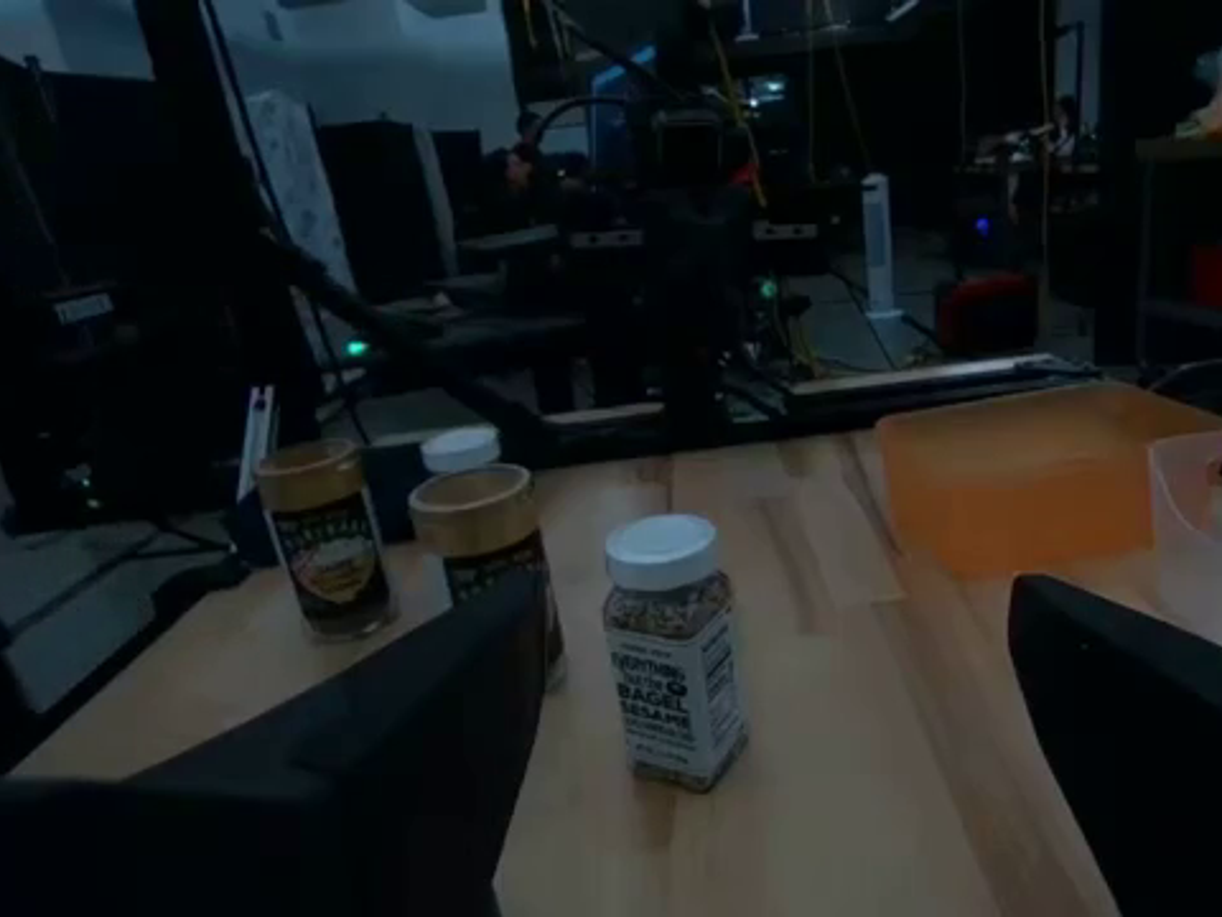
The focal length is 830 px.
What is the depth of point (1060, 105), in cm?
375.0
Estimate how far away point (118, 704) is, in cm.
46.1
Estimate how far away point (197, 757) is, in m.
0.062
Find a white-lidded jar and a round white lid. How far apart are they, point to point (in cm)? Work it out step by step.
White-lidded jar: pixel (670, 638), depth ≈ 32.1 cm
Round white lid: pixel (660, 548), depth ≈ 32.2 cm
Gap across the image ≈ 3.5 cm
Depth gap = 32.2 − 32.1 = 0.1 cm
Straight-line distance = √(gap across the image² + depth gap²) = √(3.5² + 0.1²) = 3.5 cm
